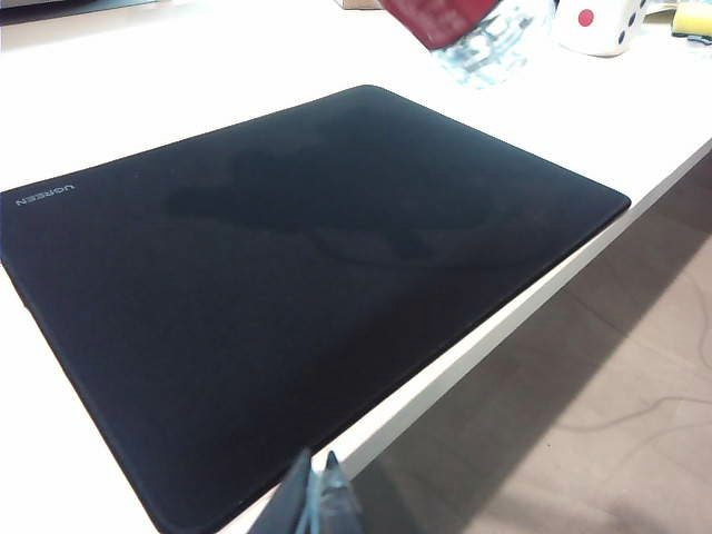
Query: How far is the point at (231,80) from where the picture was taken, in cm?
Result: about 52 cm
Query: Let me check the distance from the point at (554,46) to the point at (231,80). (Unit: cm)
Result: about 42 cm
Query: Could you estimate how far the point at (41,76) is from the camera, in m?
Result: about 0.51 m
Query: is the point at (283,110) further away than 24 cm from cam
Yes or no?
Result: yes
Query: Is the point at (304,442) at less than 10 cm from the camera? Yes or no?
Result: no
